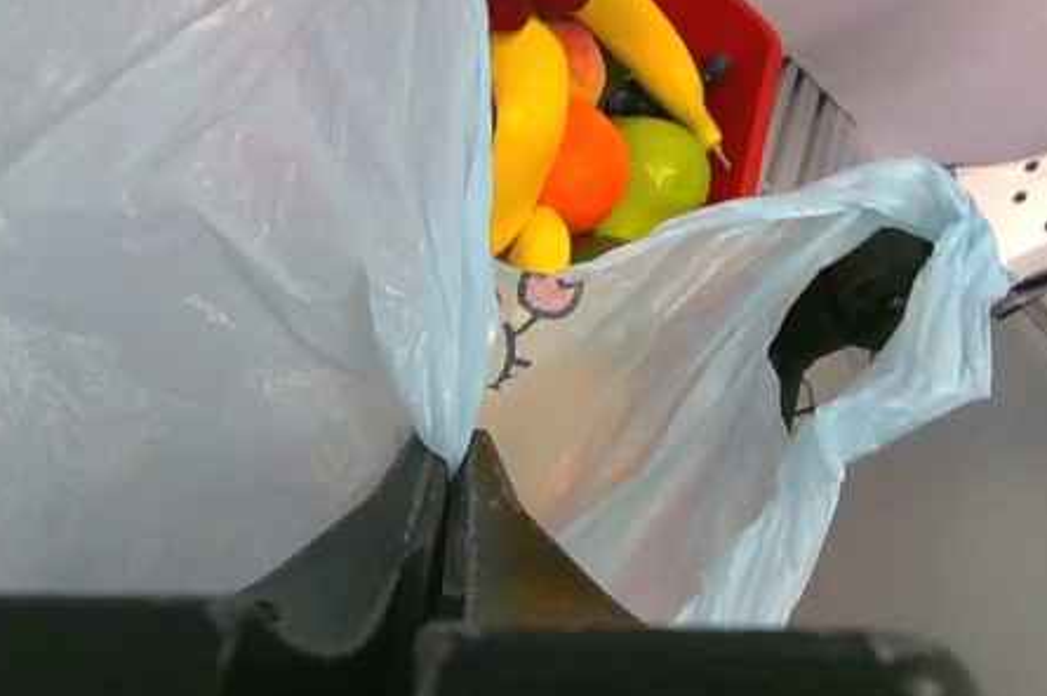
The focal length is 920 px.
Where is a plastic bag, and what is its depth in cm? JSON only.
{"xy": [631, 407], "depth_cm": 21.7}
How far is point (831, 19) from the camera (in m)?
0.755
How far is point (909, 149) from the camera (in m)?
0.817
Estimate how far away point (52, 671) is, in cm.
3.2
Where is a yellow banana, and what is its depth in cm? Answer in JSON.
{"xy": [622, 15], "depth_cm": 50.5}
